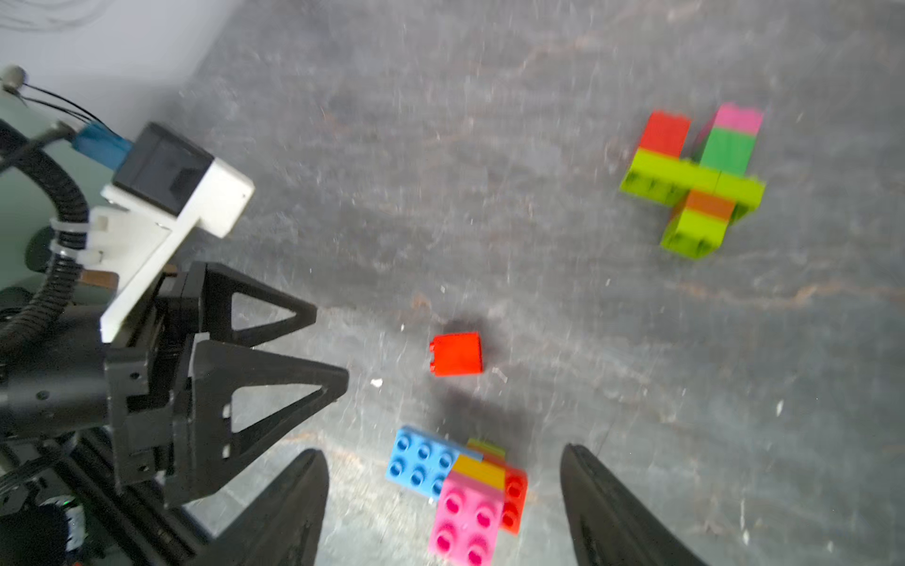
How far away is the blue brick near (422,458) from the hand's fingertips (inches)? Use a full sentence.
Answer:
The distance separating the blue brick near (422,458) from the fingertips is 5.6 inches.
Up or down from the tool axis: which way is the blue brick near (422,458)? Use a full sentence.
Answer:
For pointing at the blue brick near (422,458), the required vertical shift in the gripper frame is down.
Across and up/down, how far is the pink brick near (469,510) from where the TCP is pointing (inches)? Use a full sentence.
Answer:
For the TCP to aim directly at the pink brick near (469,510), the required in-plane correction is 0.5 inches to the right and 3.1 inches down.
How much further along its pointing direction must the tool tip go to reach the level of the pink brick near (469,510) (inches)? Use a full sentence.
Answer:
Along the tool axis, the pink brick near (469,510) sits beyond the tool tip by 1.2 inches.
